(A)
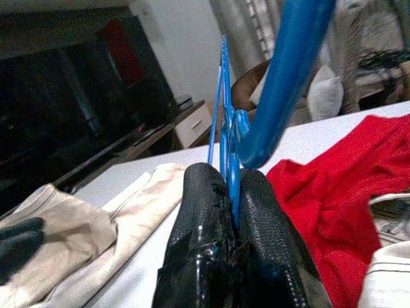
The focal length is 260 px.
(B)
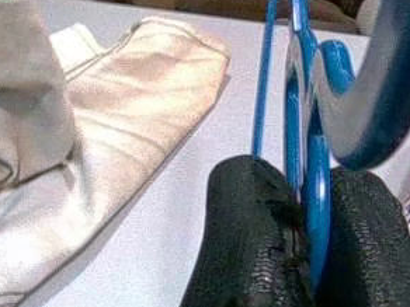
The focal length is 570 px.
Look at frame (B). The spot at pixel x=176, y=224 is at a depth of 377 millimetres.
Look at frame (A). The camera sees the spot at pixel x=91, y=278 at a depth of 403 millimetres.
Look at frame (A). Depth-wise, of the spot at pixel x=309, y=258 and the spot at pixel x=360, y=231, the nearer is the spot at pixel x=309, y=258.
